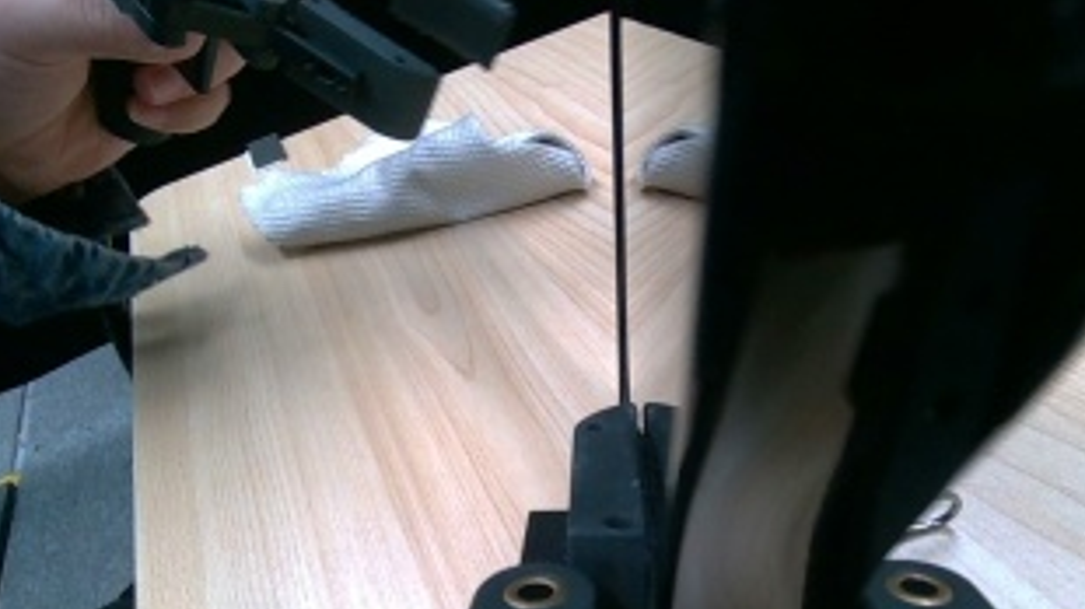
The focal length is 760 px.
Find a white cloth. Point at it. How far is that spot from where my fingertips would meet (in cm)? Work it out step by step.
Where the fingertips would meet: pixel (674, 471), depth ≈ 11.2 cm
White cloth: pixel (449, 176), depth ≈ 34.4 cm
Forward = object depth - fingertip depth = 34.4 - 11.2 = 23.2 cm
Right of the fingertips ≈ -8.3 cm
Down from the fingertips ≈ -11.6 cm
Straight-line distance = √(forward² + right² + down²) = √(23.2² + (-8.3)² + (-11.6)²) = 27.2 cm
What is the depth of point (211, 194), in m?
0.45
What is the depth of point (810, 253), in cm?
4.6
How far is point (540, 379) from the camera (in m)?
0.27
